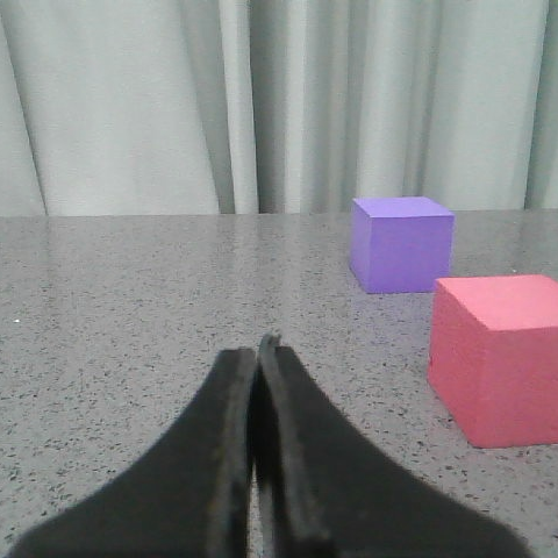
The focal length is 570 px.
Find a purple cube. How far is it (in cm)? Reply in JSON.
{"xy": [401, 241], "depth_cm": 41.5}
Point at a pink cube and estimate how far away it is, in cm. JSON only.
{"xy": [520, 359], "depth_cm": 24.2}
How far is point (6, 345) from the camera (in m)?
0.358
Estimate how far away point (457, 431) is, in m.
0.268
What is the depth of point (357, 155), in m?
0.665
